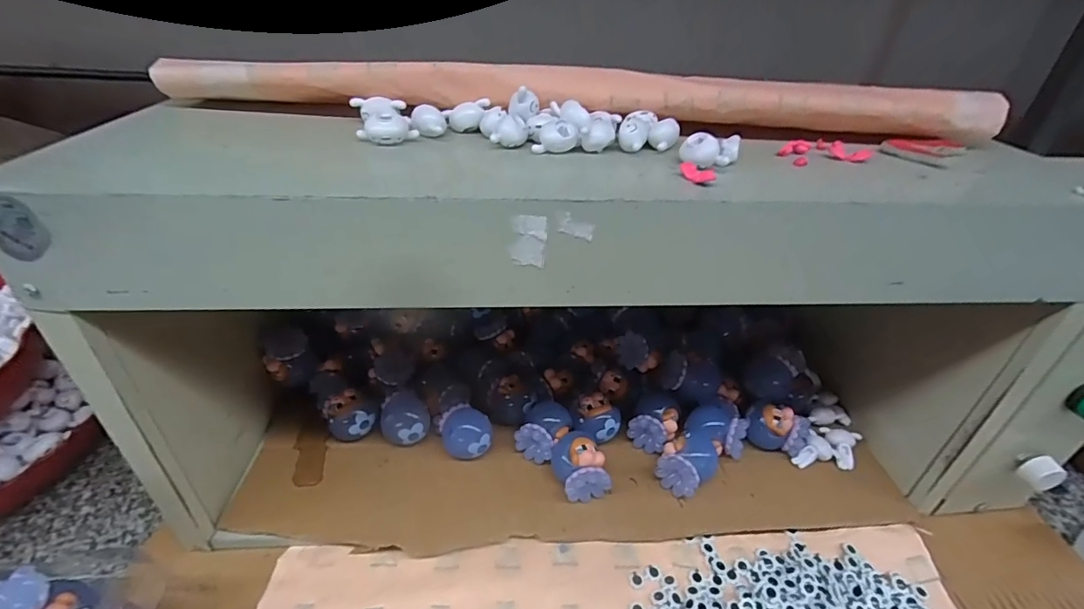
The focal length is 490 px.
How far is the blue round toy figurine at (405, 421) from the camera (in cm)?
43.5
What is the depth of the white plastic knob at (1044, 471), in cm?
37.0
